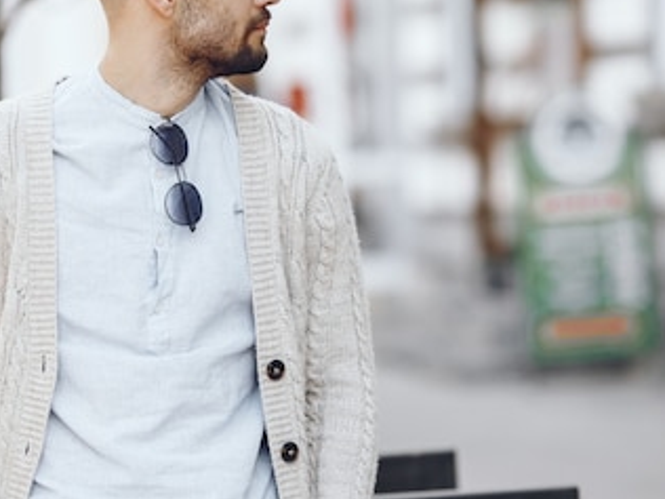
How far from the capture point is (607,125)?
50.0 feet

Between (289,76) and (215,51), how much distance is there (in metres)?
20.1

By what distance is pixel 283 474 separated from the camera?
3.11 m

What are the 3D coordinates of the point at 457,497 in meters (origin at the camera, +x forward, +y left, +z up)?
(4.03, -0.19, -0.38)

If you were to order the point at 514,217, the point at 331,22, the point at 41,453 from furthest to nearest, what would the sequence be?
the point at 331,22, the point at 514,217, the point at 41,453

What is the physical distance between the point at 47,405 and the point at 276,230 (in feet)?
1.16

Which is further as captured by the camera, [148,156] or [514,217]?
[514,217]

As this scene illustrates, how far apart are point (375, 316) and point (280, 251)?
16.1m

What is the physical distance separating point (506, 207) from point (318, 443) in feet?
49.3

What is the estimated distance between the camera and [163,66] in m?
3.14

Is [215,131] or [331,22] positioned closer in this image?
[215,131]

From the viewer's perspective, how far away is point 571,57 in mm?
17914

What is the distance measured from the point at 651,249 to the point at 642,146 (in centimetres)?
63

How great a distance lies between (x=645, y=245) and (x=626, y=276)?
213 mm

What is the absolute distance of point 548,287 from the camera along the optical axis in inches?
598

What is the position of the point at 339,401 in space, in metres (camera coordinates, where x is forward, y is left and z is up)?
(3.24, -0.01, -0.19)

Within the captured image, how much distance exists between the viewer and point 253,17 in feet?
10.2

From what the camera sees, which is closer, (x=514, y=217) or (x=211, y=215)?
(x=211, y=215)

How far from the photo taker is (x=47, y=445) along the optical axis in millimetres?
3079

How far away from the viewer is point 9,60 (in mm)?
27025

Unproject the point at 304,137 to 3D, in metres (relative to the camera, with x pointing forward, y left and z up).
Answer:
(3.24, 0.04, 0.14)

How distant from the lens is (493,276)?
17763 mm

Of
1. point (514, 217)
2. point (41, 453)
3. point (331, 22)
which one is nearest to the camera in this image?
point (41, 453)
